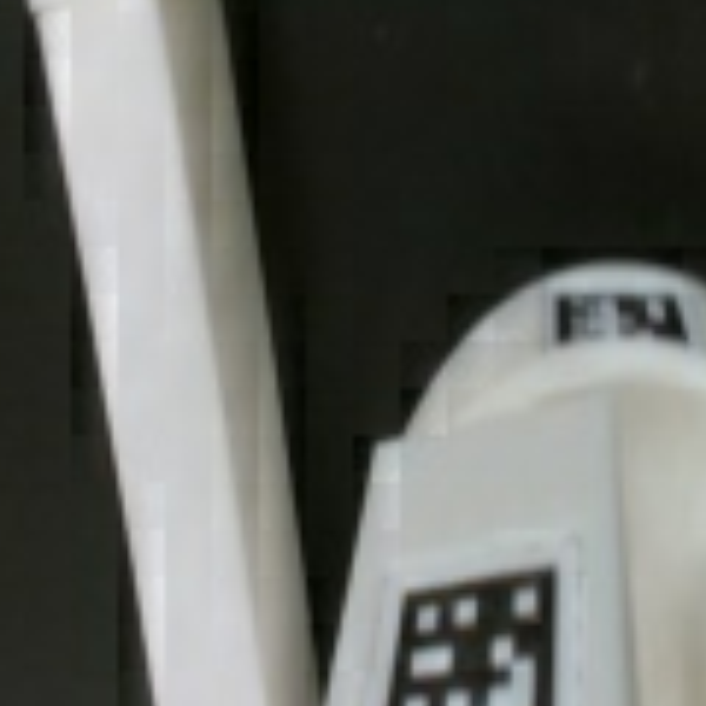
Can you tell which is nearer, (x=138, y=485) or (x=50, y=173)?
(x=138, y=485)

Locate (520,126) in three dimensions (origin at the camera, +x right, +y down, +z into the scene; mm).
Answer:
(31, -23, 171)

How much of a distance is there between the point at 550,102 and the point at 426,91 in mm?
23

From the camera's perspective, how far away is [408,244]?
0.178 m

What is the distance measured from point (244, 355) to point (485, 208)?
4.8cm

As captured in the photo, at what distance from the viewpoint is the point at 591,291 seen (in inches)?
6.56

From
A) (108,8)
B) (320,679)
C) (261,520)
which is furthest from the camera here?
(320,679)

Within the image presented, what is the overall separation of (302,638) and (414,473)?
5.7 cm

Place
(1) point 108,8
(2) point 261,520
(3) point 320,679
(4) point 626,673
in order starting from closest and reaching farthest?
(4) point 626,673 → (1) point 108,8 → (2) point 261,520 → (3) point 320,679

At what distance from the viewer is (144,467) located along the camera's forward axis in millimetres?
161

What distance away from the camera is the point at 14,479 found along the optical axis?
20.2 centimetres

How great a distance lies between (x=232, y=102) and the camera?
0.178m

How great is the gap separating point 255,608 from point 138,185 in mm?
46

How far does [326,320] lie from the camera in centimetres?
18.3

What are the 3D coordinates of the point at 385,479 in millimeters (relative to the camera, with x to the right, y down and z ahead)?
(5, 11, 140)

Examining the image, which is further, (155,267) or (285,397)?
(285,397)

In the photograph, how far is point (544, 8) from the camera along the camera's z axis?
0.167 meters

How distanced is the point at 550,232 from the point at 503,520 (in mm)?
55

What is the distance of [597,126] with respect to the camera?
0.551ft

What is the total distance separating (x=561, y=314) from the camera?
6.34 inches

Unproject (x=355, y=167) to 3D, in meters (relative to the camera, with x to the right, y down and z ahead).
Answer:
(0.001, -0.020, 0.178)

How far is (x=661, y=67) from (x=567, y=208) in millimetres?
21
